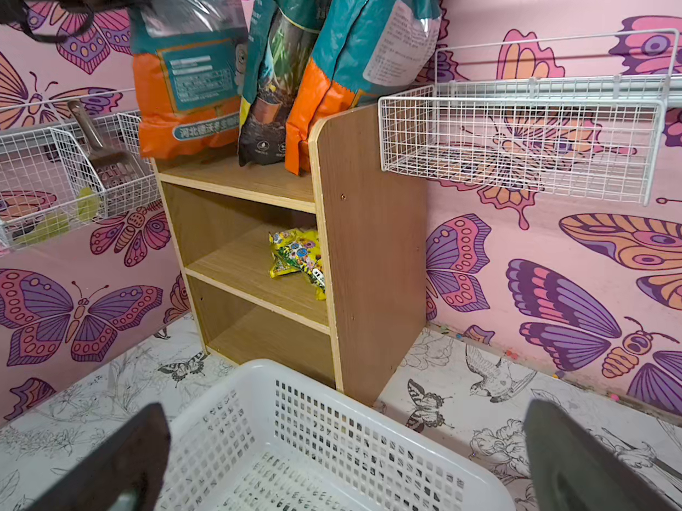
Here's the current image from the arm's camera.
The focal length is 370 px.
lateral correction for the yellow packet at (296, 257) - left by 7.8 cm
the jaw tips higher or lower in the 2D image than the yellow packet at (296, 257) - lower
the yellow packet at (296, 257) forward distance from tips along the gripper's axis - 38.2 cm
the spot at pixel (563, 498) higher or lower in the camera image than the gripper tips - lower
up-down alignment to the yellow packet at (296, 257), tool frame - down by 19.8 cm
